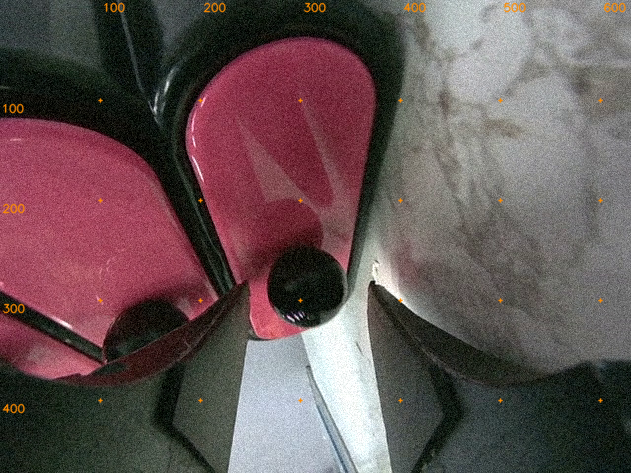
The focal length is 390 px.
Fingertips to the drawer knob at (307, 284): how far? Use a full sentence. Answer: The separation between the fingertips and the drawer knob at (307, 284) measures 1.4 centimetres.
